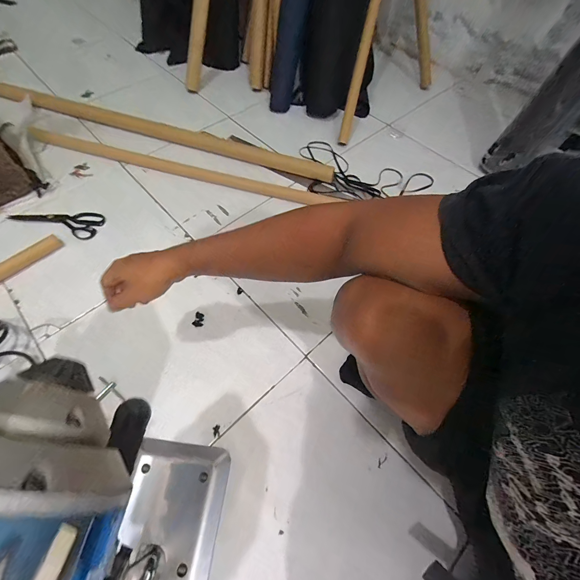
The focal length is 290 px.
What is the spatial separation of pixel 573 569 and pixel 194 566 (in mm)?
490

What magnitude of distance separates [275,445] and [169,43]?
1.391 meters

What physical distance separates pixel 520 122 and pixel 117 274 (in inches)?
43.89

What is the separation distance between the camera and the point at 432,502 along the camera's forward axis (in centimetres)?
50.0

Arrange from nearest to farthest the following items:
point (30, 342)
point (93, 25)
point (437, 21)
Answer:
point (30, 342)
point (437, 21)
point (93, 25)

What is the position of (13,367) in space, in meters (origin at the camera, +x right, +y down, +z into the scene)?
(-0.553, 0.156, 0.585)

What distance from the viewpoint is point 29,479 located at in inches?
6.06

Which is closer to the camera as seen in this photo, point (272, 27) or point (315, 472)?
point (315, 472)

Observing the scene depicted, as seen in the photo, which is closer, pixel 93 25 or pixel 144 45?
pixel 144 45

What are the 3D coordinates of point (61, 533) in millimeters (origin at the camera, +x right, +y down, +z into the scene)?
(-123, 130, 157)

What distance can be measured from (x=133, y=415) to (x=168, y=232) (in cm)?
54.7

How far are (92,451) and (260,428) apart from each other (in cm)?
40.4

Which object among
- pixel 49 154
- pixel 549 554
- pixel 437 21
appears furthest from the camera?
pixel 437 21

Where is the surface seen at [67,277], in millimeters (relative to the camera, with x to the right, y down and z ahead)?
(-530, -30, 697)

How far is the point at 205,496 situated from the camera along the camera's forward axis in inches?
19.91

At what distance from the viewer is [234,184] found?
0.841m

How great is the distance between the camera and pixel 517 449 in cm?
21.7

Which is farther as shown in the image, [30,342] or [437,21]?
[437,21]

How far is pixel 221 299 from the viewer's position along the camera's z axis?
68.0 cm

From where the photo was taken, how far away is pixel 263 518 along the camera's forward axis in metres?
0.491

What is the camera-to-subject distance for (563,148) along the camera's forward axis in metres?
1.036

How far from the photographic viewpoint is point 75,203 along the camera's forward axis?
0.792 meters

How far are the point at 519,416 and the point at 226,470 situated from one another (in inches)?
18.85
